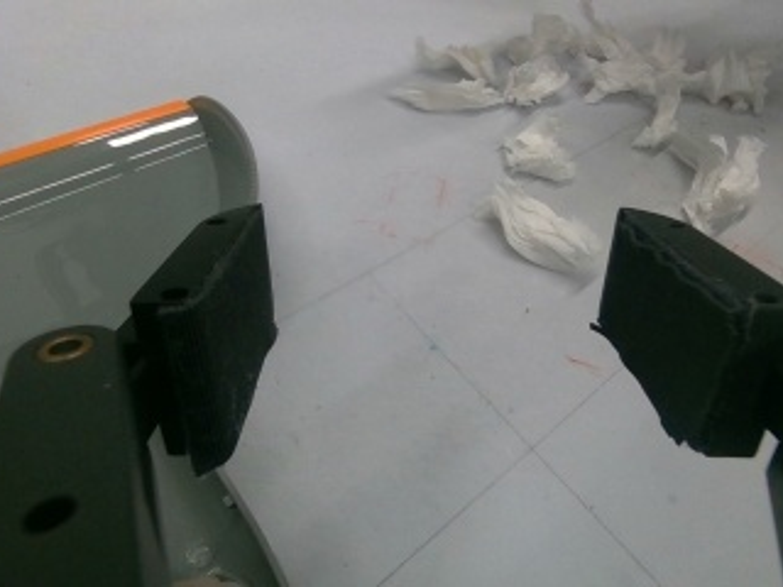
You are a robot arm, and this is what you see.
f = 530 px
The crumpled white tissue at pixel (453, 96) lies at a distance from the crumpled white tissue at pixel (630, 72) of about 4.9 inches.
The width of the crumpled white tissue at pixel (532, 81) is 0.9 inches.
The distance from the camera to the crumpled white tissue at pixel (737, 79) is 12.4 inches.
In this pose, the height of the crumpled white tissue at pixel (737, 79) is 0.8 inches.
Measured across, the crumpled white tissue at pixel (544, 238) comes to 1.0 inches.
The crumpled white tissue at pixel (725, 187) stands 0.7 inches high.
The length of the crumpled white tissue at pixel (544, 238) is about 2.0 inches.
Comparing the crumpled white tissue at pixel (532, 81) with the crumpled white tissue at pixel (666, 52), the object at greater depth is the crumpled white tissue at pixel (666, 52).
